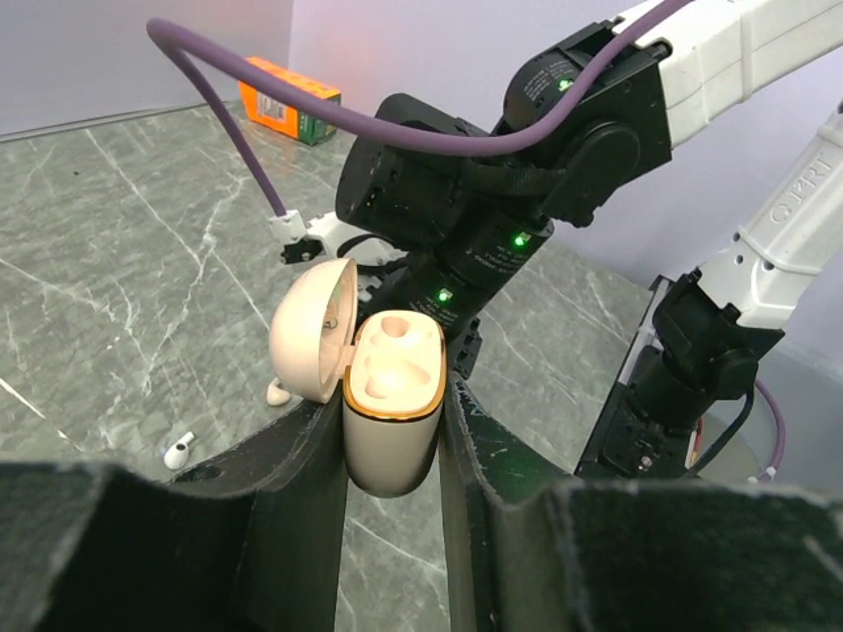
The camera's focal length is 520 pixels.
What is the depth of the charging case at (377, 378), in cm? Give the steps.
True span ≈ 4.9 cm
Opposite edges: (301, 276), (433, 452)
Span in the image = sqrt((433 - 301)^2 + (452 - 276)^2) = 220 px
Distance from the camera = focal length * true span / span in the image = 520 * 4.9 / 220 = 11.6 cm
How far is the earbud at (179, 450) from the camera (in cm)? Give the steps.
True span ≈ 2.8 cm
Opposite edges: (168, 468), (192, 433)
Span in the image = sqrt((192 - 168)^2 + (468 - 433)^2) = 42 px
Distance from the camera = focal length * true span / span in the image = 520 * 2.8 / 42 = 34.7 cm
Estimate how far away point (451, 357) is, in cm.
34.7
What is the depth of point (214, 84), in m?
0.805
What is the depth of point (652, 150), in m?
0.258
